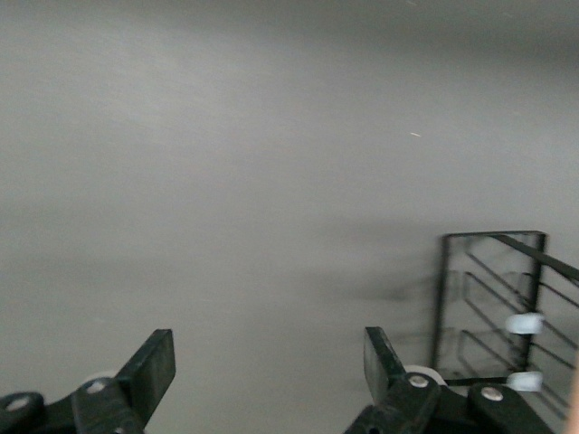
Q1. Guess how far the spot at pixel (417, 278) is from the lens.
A1. ~48.6 centimetres

Q2. Tell me the distance from the camera to the spot at pixel (212, 62).
A2. ~42.8 centimetres

Q3. Any idea how far the spot at pixel (457, 411) is from the spot at pixel (417, 278)?
A3. ~40.6 centimetres

Q4. Between the spot at pixel (372, 407) and the spot at pixel (450, 281), which is at greater depth?
A4. the spot at pixel (450, 281)

Q5. Please give distance of the spot at pixel (372, 407) from the spot at pixel (61, 272).
A5. ~52.7 centimetres

Q6. Please report the distance between the lens and the spot at pixel (153, 307).
A6. ~49.8 centimetres

Q7. Depth estimate for the spot at pixel (61, 272), please.
A7. ~48.8 centimetres

Q8. Say how far the spot at pixel (450, 281) is from the spot at pixel (153, 307).
A8. ~42.1 centimetres

